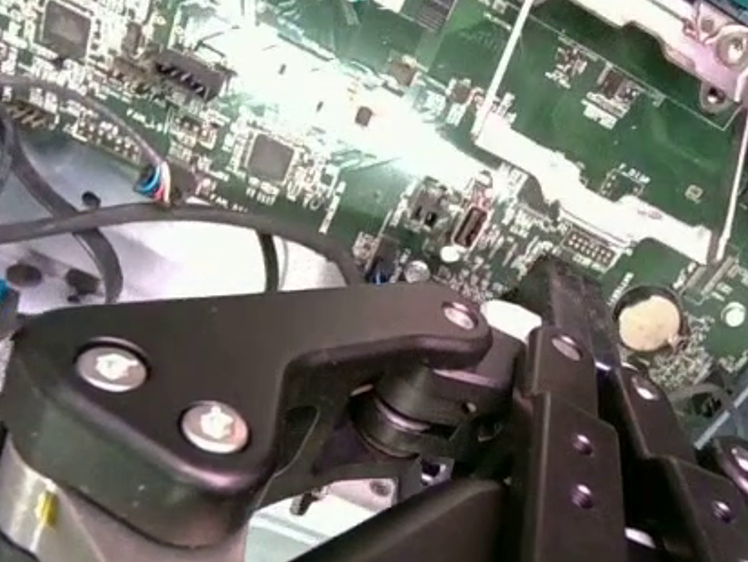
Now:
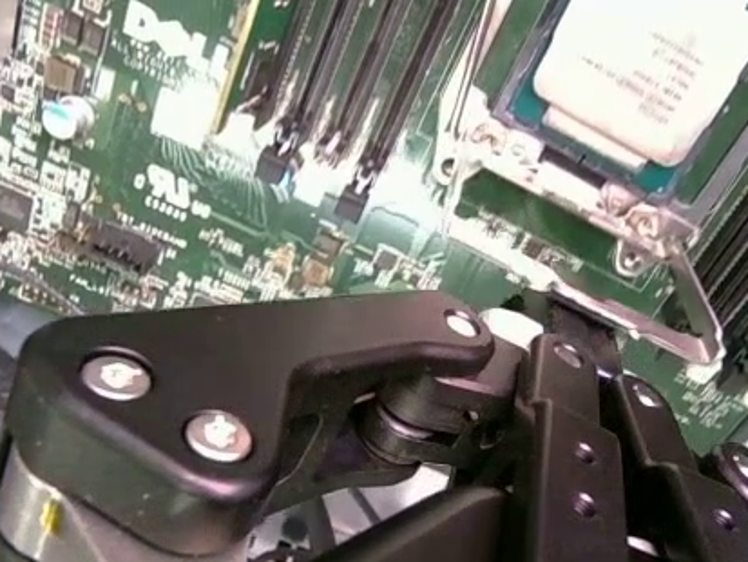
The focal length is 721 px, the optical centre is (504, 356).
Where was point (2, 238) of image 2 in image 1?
[58, 66]
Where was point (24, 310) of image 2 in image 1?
[78, 154]
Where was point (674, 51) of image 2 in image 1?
out of view
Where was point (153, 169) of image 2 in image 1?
out of view
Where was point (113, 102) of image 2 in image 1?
out of view
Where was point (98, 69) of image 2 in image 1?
out of view
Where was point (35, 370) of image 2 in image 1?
on the gripper
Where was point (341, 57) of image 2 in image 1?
out of view
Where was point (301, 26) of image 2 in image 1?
out of view
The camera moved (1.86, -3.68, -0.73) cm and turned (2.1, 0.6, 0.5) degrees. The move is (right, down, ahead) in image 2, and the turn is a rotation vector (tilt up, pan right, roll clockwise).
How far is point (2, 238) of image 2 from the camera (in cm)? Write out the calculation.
Match in image 1: (58, 66)
Lens distortion: too large to triangulate
Depth ~ 20.0 cm
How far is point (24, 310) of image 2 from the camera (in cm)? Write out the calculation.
Match in image 1: (78, 154)
Lens distortion: too large to triangulate
Depth ~ 22.4 cm
